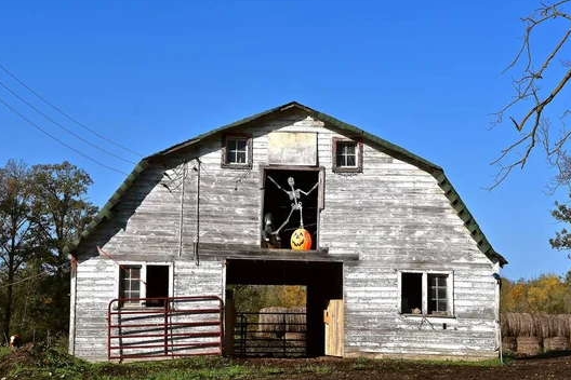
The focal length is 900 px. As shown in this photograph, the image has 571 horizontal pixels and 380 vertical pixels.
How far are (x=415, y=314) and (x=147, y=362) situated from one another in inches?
298

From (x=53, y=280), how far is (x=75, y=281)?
100ft

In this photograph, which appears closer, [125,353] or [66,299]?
[125,353]

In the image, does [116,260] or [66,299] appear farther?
[66,299]

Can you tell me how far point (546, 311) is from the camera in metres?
66.9

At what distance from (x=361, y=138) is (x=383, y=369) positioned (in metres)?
7.05

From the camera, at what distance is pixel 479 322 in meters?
25.6

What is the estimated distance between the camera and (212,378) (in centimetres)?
2019

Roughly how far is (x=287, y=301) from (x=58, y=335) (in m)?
32.1

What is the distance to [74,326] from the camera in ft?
80.3

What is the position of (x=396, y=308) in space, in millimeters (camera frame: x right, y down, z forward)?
(3141, 3356, 25450)

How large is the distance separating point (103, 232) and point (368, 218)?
745 cm

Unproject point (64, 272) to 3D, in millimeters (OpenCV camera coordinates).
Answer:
(-13269, 4965, 54208)

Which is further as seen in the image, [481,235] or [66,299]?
[66,299]

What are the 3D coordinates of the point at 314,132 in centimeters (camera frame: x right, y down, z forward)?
(82, -166, 2588)

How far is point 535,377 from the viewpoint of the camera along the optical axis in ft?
64.4

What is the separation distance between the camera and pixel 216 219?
25.5m

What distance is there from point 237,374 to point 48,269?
3637 centimetres

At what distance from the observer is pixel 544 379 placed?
19.0 meters

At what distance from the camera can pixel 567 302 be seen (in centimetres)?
6692

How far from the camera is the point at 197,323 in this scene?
81.3 ft
